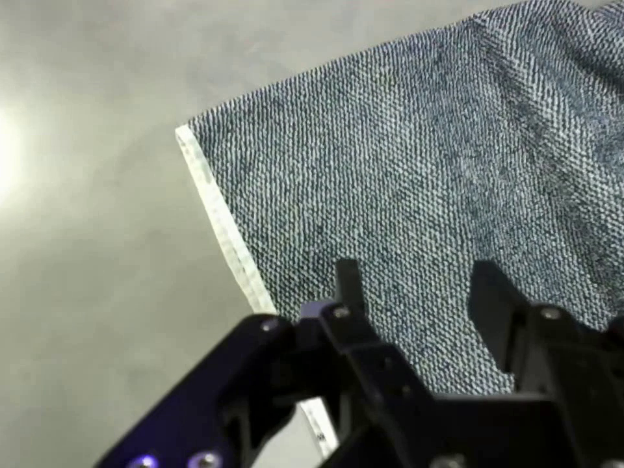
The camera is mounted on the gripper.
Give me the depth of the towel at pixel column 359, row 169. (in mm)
From where the picture was taken, the towel at pixel column 359, row 169 is about 300 millimeters away.
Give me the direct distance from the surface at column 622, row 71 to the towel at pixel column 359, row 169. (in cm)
Going straight from the surface at column 622, row 71 to the towel at pixel column 359, row 169 covers 17.9 centimeters.
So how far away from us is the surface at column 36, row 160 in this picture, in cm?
The camera sees the surface at column 36, row 160 at a depth of 31.1 centimeters.
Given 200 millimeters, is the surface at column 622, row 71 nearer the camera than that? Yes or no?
No.
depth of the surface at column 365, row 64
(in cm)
Relative to the camera, the surface at column 365, row 64 sits at a depth of 32.1 centimeters.
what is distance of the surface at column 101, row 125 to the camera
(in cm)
The estimated depth of the surface at column 101, row 125 from the camera is 31.9 centimeters.
